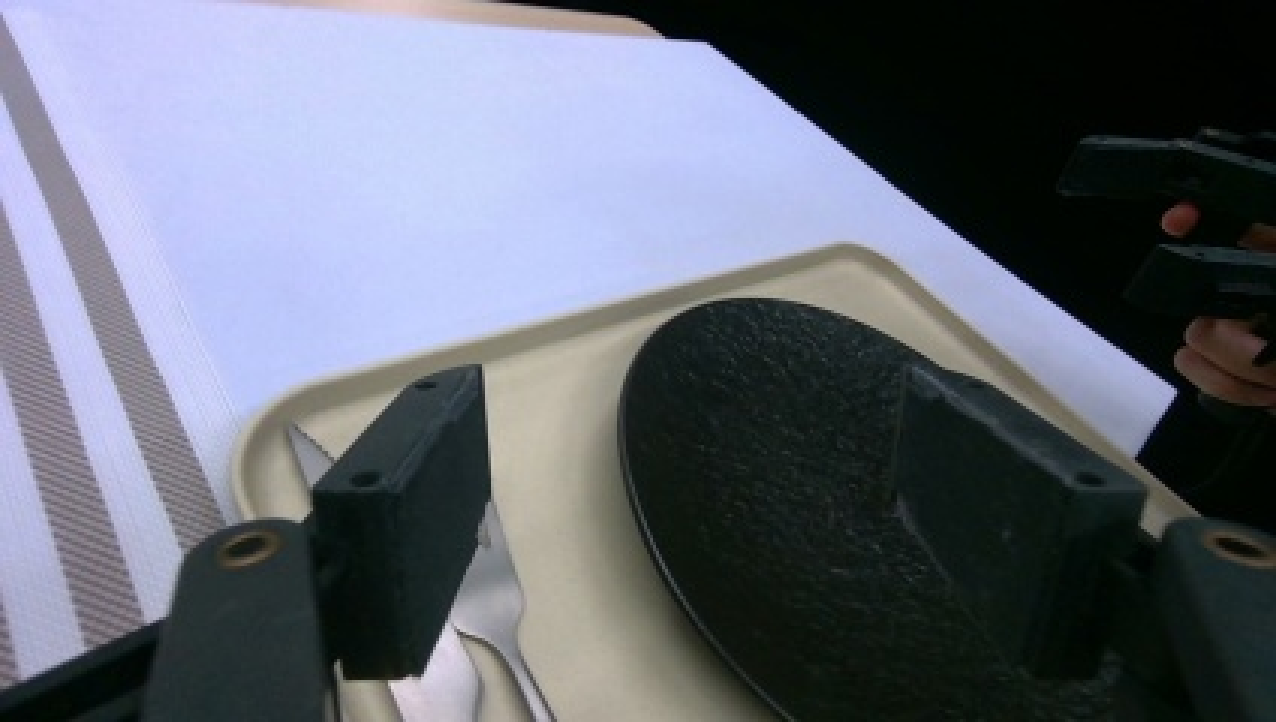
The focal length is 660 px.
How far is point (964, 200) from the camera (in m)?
0.866
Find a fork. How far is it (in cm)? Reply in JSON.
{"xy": [486, 609], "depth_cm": 18.9}
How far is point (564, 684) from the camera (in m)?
0.183
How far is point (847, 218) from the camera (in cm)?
48.7
